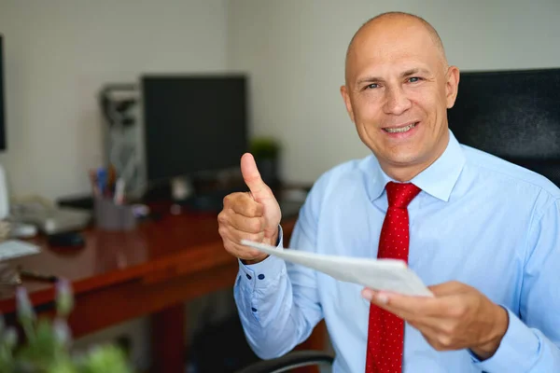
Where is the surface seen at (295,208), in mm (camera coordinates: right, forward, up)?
(57, 2227, -81)

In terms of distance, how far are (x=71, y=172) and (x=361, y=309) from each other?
1483mm

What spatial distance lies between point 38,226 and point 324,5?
132 cm

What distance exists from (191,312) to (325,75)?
1255 mm

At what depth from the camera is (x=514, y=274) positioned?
1117 mm

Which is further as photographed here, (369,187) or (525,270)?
(369,187)

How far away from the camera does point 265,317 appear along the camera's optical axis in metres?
1.22

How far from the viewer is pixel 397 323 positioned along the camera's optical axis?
1.13 m

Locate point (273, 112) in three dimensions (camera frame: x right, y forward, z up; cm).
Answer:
(-3, 279, 34)

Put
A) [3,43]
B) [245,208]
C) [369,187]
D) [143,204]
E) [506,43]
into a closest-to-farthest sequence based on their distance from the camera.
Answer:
[245,208]
[369,187]
[506,43]
[3,43]
[143,204]

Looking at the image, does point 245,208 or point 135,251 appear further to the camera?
point 135,251

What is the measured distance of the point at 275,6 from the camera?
2.63 meters

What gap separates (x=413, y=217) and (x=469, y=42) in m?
0.72

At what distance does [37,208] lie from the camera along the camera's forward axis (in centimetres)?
200

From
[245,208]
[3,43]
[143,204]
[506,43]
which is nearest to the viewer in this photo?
[245,208]

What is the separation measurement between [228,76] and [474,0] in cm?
113

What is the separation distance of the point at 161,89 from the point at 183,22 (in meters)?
0.70

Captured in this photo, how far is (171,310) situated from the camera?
248 centimetres

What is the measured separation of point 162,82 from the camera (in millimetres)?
2146

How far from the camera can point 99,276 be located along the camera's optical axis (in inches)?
58.0

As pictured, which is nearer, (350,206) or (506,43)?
(350,206)

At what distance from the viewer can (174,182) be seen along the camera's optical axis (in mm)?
2484

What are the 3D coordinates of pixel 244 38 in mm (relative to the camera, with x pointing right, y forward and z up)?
(-169, 2855, 698)
